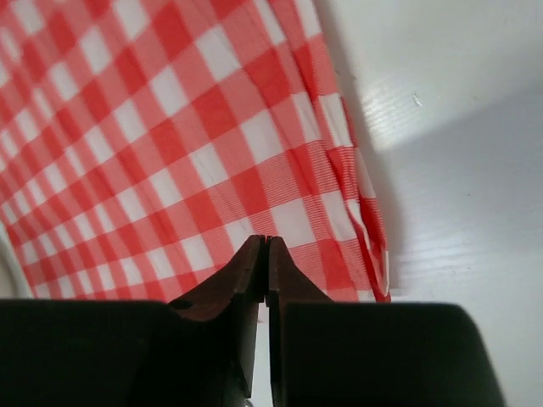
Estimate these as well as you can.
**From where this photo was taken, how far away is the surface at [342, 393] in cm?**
2.9 cm.

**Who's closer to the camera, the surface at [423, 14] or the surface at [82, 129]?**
The surface at [423, 14].

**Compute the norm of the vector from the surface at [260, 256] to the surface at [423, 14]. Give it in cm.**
15.1 cm.

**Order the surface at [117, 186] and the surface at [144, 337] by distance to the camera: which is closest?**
The surface at [144, 337].

